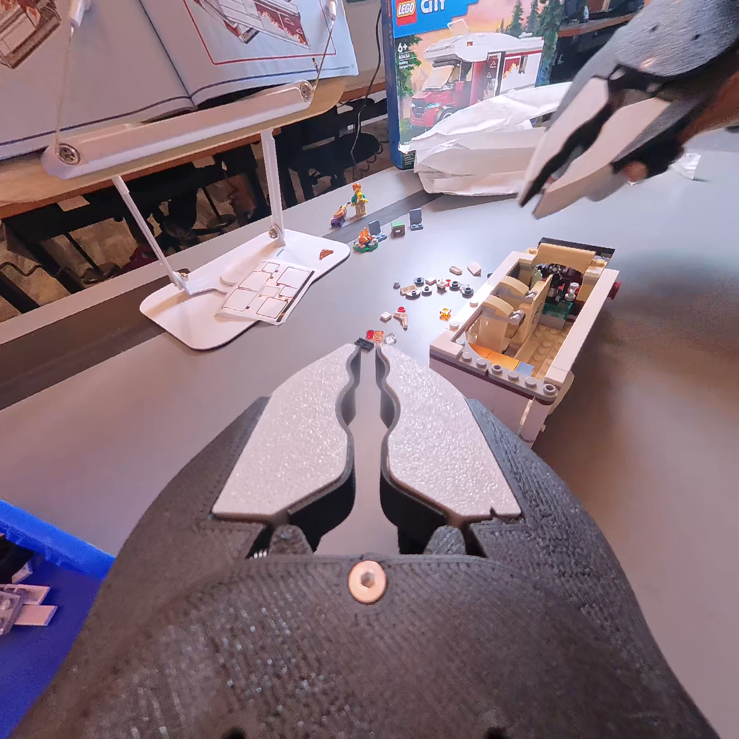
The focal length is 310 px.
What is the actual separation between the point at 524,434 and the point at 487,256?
24.7 cm

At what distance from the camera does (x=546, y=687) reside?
0.040 meters

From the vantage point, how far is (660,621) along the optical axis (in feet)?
0.434

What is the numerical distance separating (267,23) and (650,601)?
44.4 centimetres

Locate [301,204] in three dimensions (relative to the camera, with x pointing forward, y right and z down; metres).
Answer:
(0.537, -0.118, -0.285)

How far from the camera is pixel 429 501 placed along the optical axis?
6.6cm

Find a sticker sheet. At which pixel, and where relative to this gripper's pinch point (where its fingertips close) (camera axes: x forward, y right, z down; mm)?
[266,291], offset (197, -113, -76)

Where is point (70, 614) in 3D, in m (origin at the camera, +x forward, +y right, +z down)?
(0.162, -0.156, 0.128)

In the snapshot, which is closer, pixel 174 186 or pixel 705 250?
pixel 705 250

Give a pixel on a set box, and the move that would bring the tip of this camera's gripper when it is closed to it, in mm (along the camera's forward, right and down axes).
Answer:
(460, 60), offset (350, 145, -484)

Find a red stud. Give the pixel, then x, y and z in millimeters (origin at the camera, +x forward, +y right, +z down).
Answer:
(370, 332), at (282, 1, -33)

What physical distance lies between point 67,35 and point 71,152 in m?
0.066

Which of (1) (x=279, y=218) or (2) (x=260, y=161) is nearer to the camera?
(1) (x=279, y=218)

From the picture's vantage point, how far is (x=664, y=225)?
0.338 m

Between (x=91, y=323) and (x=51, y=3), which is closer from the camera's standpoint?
(x=51, y=3)

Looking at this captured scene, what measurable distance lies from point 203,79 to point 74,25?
0.069 meters

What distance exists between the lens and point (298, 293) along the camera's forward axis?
13.42 inches

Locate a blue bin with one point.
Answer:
[37,561]

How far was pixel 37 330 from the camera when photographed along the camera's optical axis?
1.206 ft

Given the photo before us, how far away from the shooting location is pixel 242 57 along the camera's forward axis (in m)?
0.237

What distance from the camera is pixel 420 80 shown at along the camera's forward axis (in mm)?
508
